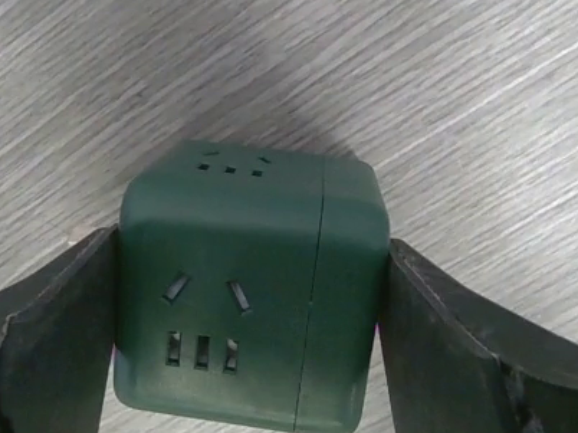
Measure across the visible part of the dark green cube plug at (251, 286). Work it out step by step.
Real span ≈ 5.4 cm
Opposite edges: (121, 270), (378, 303)
Span in pixels = √((378 − 121)² + (303 − 270)²) = 259 px
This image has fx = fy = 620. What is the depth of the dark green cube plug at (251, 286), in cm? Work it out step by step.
Distance = focal length × real span / span in pixels = 620 × 5.4 / 259 = 12.9 cm
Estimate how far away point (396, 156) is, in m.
0.183
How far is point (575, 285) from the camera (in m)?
0.190
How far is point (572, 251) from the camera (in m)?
0.187
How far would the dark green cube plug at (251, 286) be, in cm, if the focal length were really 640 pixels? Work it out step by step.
Distance = focal length × real span / span in pixels = 640 × 5.4 / 259 = 13.3 cm
